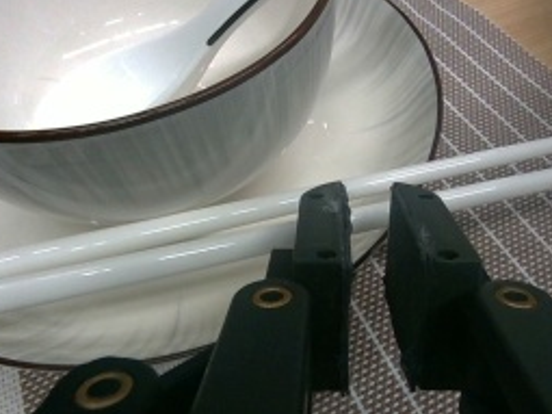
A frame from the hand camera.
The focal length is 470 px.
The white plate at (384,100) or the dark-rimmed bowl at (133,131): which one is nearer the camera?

the dark-rimmed bowl

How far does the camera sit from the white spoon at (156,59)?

149 mm

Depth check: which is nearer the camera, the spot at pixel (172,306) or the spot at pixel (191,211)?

the spot at pixel (191,211)

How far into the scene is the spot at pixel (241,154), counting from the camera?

109 mm

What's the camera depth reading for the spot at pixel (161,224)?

100 mm

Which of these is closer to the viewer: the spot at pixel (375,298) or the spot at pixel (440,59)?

the spot at pixel (375,298)

